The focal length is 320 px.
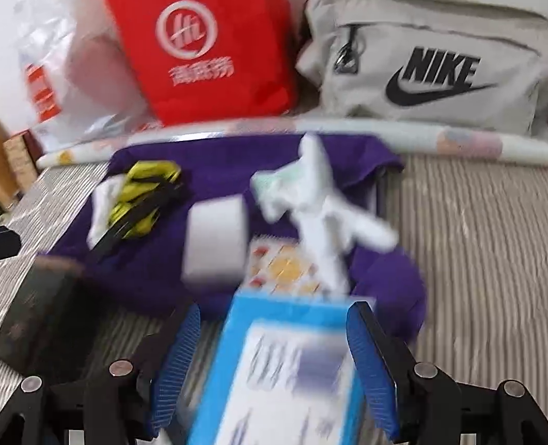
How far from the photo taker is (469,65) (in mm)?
275

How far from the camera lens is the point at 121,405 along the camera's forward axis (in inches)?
2.42

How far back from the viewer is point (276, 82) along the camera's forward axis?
397mm

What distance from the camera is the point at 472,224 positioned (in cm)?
26.7

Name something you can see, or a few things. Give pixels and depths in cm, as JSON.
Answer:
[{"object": "blue rectangular tissue pack", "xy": [272, 421], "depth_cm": 14.2}, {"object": "grey Nike bag", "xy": [432, 60], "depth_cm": 28.9}, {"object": "red paper bag", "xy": [209, 30], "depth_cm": 34.7}]

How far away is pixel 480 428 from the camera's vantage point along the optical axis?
0.193 ft

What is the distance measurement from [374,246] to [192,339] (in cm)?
15.0

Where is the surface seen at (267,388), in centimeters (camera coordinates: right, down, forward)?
(-0.3, 9.0, 15.5)

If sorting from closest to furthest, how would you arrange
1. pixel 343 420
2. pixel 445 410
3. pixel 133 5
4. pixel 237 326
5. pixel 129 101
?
pixel 445 410, pixel 343 420, pixel 237 326, pixel 133 5, pixel 129 101

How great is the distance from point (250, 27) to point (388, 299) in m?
0.341

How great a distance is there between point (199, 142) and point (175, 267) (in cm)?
16.6

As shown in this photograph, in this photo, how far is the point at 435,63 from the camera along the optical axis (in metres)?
0.289

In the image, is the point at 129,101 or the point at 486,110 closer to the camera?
the point at 486,110

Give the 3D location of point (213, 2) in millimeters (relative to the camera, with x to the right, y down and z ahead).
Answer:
(-75, -270, 318)

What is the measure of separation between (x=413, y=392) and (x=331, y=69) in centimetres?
36.7

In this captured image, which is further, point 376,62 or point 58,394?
point 376,62

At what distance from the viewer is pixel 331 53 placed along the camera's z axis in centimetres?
34.9

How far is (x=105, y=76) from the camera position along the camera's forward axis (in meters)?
0.411
